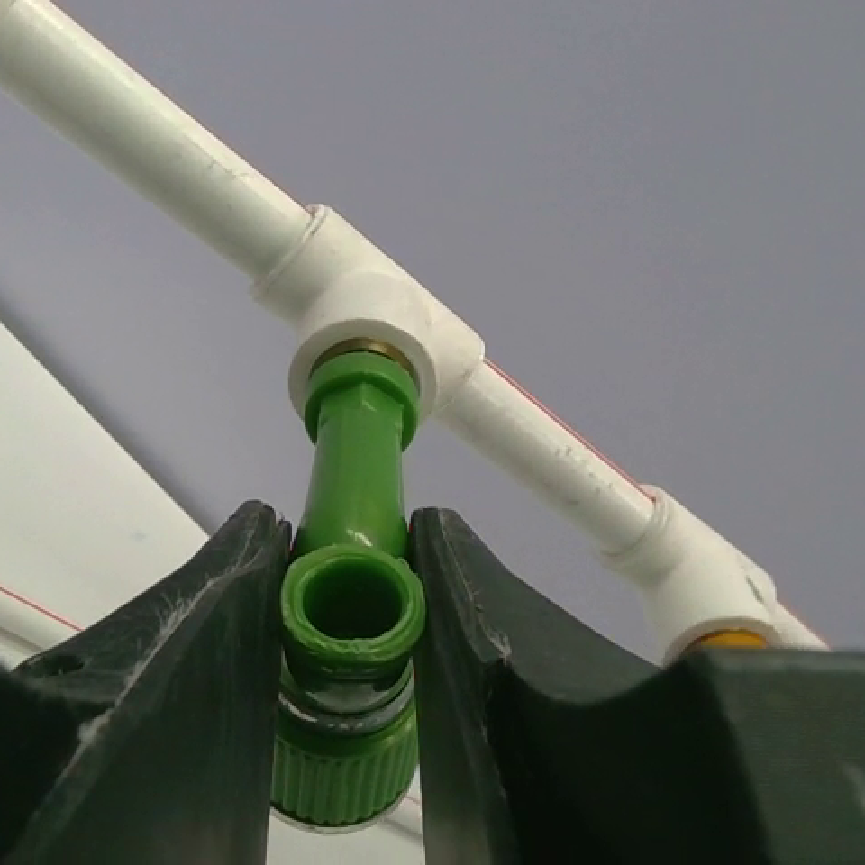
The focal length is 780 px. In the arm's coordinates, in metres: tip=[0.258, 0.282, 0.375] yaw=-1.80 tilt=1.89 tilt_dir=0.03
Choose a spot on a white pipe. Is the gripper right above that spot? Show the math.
White pipe: pixel (11, 44)
Going straight down, the gripper lands at: (350, 524)
Gap right in the image ≈ -0.115 m
Gap up in the image ≈ 0.078 m
Image right, in the arm's axes = (cos(yaw), sin(yaw)) = (cos(-1.80), sin(-1.80)) = (-0.227, -0.974)
Image up, in the arm's axes = (-sin(yaw), cos(yaw)) = (0.974, -0.227)
Move = gap right * image right + gap up * image up = -0.115 * (-0.227, -0.974) + 0.078 * (0.974, -0.227) = (0.102, 0.094) m
New position = tip + move = (0.258, 0.282) + (0.102, 0.094) = (0.360, 0.376) m
Length of the move = sqrt(0.102^2 + 0.094^2) = 0.139 m
Lined up (within 0.02 m)? 0.139 >= 0.02, so no
